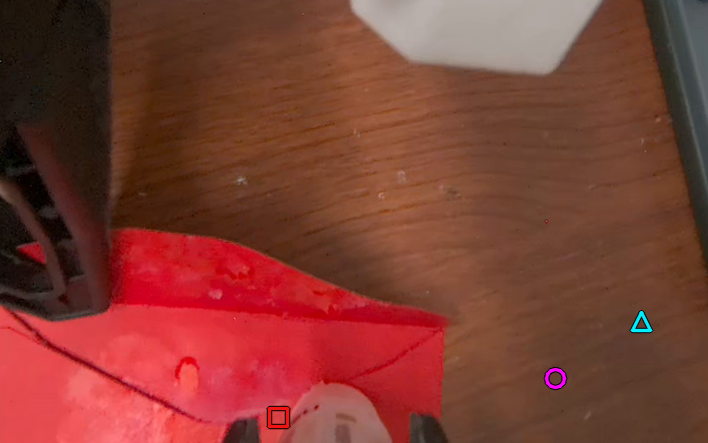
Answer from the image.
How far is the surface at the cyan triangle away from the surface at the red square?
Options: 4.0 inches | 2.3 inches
4.0 inches
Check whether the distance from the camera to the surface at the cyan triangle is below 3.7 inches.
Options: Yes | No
No
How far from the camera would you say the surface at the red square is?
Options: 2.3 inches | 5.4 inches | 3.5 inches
5.4 inches
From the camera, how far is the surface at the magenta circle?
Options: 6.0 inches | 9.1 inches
6.0 inches
